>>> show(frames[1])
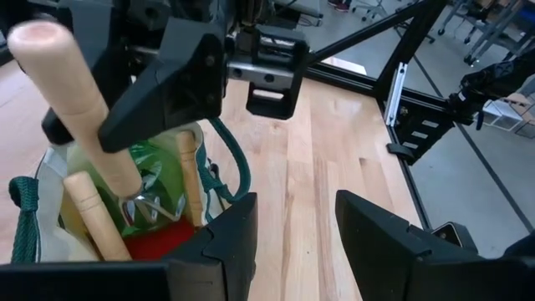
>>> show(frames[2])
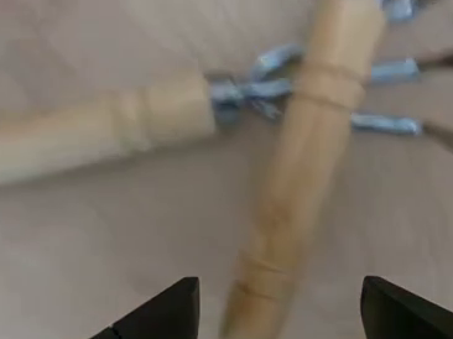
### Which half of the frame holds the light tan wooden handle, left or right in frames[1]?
left

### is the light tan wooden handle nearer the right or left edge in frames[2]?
right

